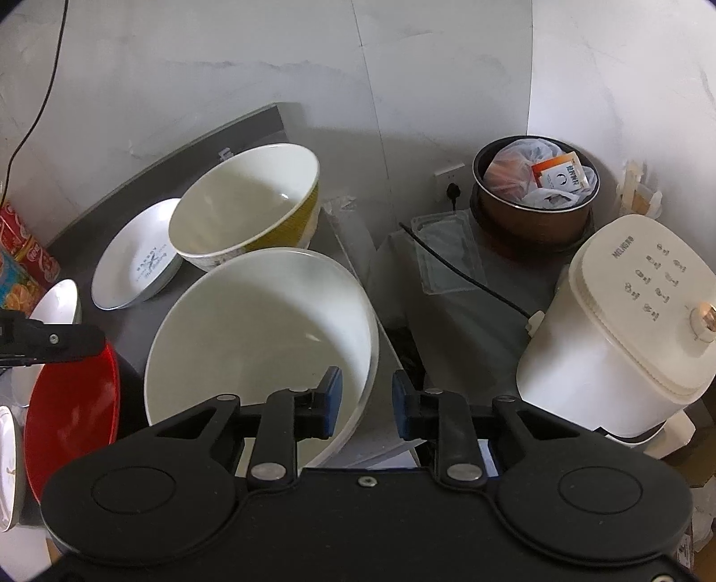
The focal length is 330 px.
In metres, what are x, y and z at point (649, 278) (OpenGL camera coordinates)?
(0.274, 0.017, -0.235)

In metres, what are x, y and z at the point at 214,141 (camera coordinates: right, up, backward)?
(-0.248, 0.253, -0.465)

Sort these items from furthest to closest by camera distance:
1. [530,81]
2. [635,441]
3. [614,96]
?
1. [530,81]
2. [614,96]
3. [635,441]

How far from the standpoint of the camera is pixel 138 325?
1.042 ft

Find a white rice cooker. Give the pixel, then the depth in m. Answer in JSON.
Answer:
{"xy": [627, 323], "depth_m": 0.219}

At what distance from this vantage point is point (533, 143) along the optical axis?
0.522m

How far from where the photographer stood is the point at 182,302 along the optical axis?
0.614 ft

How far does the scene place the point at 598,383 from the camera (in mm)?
254

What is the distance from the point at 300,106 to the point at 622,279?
528mm

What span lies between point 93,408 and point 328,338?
0.259 meters

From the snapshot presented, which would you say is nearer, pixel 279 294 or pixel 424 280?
pixel 279 294

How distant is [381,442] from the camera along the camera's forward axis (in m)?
0.214

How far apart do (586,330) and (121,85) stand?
67.6cm

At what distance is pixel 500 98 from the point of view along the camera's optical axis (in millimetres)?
604

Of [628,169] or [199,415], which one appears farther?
[628,169]

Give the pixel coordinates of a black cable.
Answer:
(466,277)

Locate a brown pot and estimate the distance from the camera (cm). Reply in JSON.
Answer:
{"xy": [537, 215], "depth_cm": 45.7}

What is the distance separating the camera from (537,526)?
39 mm

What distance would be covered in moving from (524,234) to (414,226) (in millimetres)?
217

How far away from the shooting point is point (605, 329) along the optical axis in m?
0.228
